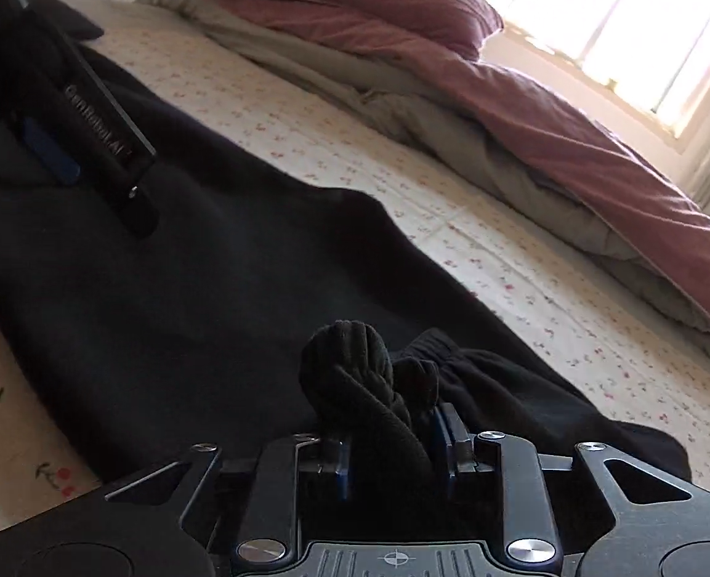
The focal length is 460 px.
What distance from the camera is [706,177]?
1.839 meters

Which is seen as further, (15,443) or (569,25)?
(569,25)

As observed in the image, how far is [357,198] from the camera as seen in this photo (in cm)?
35.4

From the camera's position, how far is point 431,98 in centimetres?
70.5

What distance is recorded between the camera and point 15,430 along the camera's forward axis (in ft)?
0.438

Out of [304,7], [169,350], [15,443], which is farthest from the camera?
[304,7]

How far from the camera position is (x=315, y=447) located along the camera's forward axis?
0.096m

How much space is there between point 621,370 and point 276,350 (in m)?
0.373

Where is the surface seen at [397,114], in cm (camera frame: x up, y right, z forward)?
(28.5, 6.5, 71.2)

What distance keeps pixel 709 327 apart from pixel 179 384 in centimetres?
82.0

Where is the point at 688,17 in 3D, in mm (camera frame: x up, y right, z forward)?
(1585, 1835, 1753)

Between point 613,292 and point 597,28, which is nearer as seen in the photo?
point 613,292

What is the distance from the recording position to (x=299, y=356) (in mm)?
223

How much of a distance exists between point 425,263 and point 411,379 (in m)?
0.185

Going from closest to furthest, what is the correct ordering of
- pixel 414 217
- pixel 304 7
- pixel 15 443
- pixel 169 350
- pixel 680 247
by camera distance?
pixel 15 443
pixel 169 350
pixel 414 217
pixel 680 247
pixel 304 7

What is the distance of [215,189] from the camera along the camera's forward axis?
313mm

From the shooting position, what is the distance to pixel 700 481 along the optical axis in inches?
12.05

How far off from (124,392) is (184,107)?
1.269 ft

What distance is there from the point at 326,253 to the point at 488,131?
1.701 ft

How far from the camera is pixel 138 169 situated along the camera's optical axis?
0.513 ft

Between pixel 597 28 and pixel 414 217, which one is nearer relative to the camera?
pixel 414 217

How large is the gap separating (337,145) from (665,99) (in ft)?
8.065

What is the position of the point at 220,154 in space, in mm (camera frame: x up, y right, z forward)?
(100, -102, 326)
